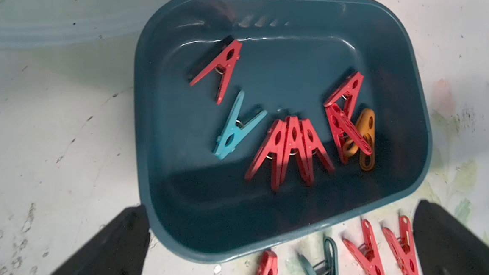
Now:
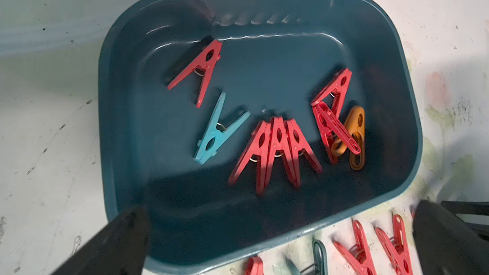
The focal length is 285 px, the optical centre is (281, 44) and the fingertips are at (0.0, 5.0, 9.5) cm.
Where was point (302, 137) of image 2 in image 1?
[316, 137]
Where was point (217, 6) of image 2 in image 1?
[238, 8]
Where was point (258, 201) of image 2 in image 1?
[273, 197]
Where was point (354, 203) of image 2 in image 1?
[362, 202]
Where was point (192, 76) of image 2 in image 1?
[213, 74]
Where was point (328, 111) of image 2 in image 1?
[340, 113]
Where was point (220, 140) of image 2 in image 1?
[239, 137]
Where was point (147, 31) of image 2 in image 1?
[173, 30]
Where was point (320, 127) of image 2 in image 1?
[333, 128]
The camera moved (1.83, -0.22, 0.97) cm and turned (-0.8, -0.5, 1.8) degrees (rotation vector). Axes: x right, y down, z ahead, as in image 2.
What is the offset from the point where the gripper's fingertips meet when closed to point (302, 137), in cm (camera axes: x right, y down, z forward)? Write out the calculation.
In image 1: (316, 137)
Lens distortion: small
With the camera's turn undone = (316, 137) rotated by (0.8, 0.5, -1.8) degrees = (321, 132)
Shift in x = 321 − 302 = 19 px
Pixels from centre = 321 − 281 = 40 px
Depth = (focal length × move right − pixels from centre × move ahead) / shift = (285 × 1.83 − 40 × 0.97) / 19 = (521.55 − 38.8) / 19 = 482.75 / 19 = 25.4 cm
Right of the camera ≈ 1.9 cm
Down from the camera ≈ 7.8 cm
From the fingertips = (right, down, depth) − fingertips = (1.9, 7.8, 25.4) − (0.0, 5.0, 9.5) = (1.9, 2.8, 15.9) cm
Between the fingers? no
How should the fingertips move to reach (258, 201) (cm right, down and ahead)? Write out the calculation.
In image 1: (273, 197)
Lens distortion: small
With the camera's turn undone = (273, 197) rotated by (0.8, 0.5, -1.8) degrees = (280, 192)
Shift in x = 280 − 258 = 22 px
Pixels from centre = 280 − 281 = -1 px
Depth = (focal length × move right − pixels from centre × move ahead) / shift = (285 × 1.83 − (-1) × 0.97) / 22 = (521.55 − (-0.97)) / 22 = 522.52 / 22 = 23.8 cm
Right of the camera ≈ -1.9 cm
Down from the camera ≈ 12.2 cm
From the fingertips = (right, down, depth) − fingertips = (-1.9, 12.2, 23.8) − (0.0, 5.0, 9.5) = (-1.9, 7.2, 14.3) cm
Between the fingers? no
